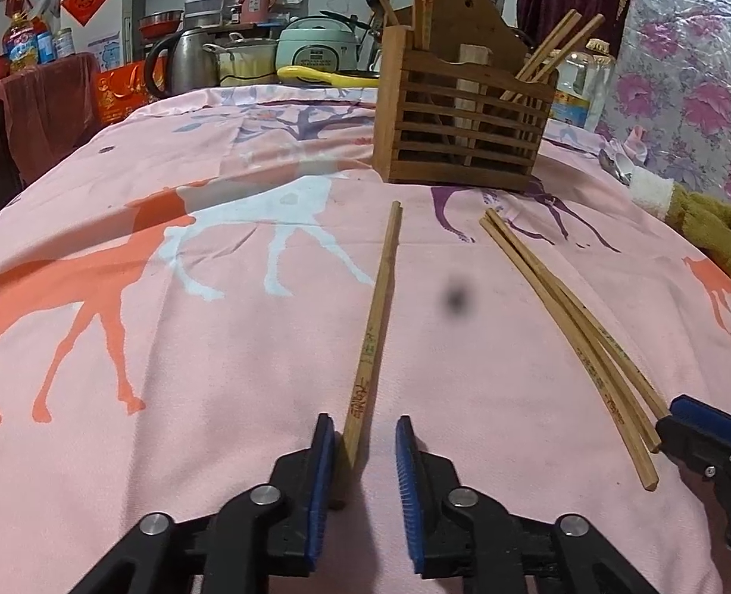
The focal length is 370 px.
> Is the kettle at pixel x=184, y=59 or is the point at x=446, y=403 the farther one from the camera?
kettle at pixel x=184, y=59
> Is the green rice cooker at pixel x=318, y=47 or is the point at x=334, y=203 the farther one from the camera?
green rice cooker at pixel x=318, y=47
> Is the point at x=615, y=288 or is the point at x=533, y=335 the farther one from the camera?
point at x=615, y=288
